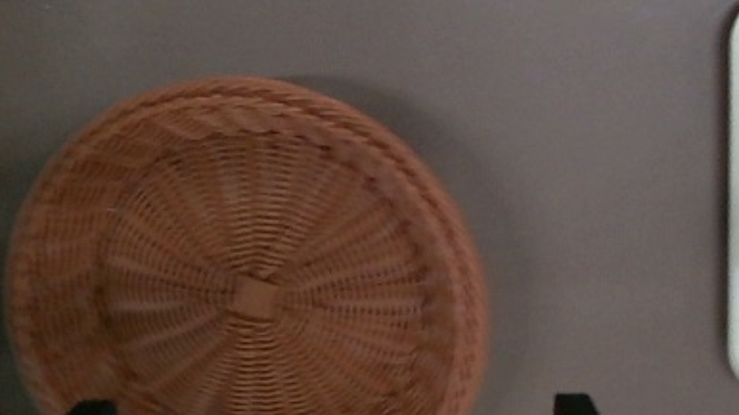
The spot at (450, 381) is 0.053m above the table.
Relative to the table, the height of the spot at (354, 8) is 0.000m.
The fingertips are 0.318m off the table.
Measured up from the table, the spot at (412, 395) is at 0.028m.
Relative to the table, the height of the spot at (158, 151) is 0.018m.
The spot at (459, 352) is 0.053m above the table.
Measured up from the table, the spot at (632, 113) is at 0.000m.
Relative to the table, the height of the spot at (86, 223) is 0.024m.
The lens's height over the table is 0.468m.
